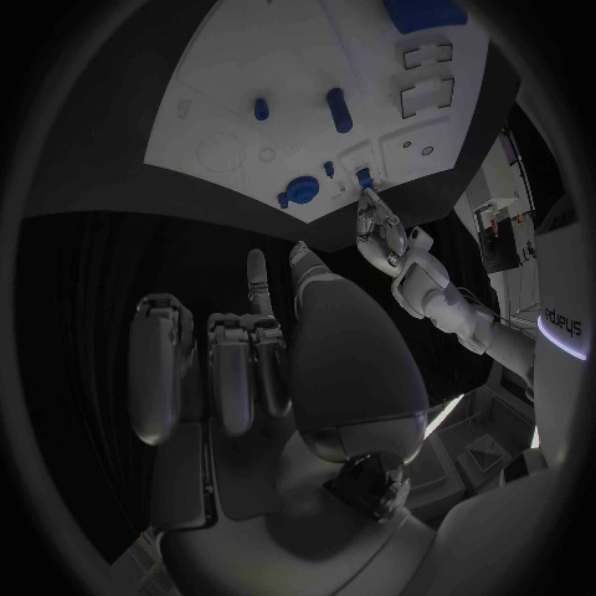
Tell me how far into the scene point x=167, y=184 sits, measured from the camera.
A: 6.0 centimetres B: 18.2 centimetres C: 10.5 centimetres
B
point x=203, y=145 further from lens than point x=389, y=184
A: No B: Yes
A
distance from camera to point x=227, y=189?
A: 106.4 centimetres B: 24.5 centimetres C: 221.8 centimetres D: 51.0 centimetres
B
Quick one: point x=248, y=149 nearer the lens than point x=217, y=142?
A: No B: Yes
A
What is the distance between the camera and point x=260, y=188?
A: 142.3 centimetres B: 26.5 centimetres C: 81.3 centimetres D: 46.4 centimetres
B
